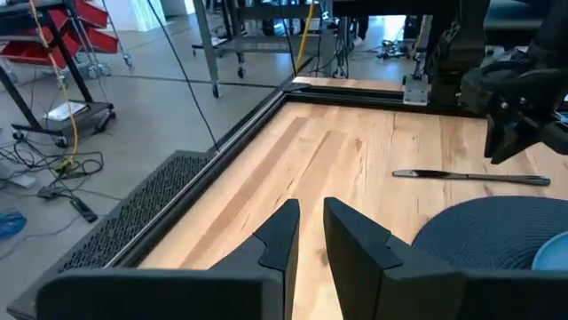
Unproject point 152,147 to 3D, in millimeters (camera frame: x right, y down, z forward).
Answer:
(-1045, -121, 2232)

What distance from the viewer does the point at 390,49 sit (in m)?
3.542

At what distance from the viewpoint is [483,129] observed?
0.569 metres

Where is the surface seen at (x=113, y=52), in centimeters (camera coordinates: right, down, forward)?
(-228.9, -146.1, 376.4)

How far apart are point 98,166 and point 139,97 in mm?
1284

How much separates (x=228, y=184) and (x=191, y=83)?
3159mm

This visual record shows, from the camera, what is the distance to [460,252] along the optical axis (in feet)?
1.127

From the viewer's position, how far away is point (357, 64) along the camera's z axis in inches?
134.38

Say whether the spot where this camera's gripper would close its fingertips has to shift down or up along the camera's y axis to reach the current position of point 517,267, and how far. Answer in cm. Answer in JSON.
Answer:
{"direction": "down", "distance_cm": 9.9}

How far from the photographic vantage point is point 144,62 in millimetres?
4071

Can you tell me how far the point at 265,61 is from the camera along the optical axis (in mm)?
3740

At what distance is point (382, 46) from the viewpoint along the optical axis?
3.628m

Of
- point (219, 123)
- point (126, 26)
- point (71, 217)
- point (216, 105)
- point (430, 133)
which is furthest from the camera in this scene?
point (126, 26)

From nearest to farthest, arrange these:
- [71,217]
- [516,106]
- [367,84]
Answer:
1. [516,106]
2. [367,84]
3. [71,217]

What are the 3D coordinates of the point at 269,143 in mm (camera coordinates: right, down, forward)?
(-35, -39, 593)

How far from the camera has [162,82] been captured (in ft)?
11.265

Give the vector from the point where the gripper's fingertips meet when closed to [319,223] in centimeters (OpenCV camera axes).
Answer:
(3.6, 6.7, 29.6)

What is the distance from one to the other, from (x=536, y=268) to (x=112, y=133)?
110.84 inches

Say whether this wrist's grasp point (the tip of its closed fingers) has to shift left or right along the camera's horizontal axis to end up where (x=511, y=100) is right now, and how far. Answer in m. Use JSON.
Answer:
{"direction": "right", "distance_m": 0.243}

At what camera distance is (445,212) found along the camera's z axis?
398mm

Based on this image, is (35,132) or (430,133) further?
(35,132)

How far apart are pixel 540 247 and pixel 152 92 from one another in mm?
3454

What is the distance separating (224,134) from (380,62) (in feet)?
7.137

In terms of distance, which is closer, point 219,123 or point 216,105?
point 219,123

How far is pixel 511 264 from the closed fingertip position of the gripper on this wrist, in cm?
34.4

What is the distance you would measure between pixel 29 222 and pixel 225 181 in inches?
71.64

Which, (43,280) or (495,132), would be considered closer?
(495,132)
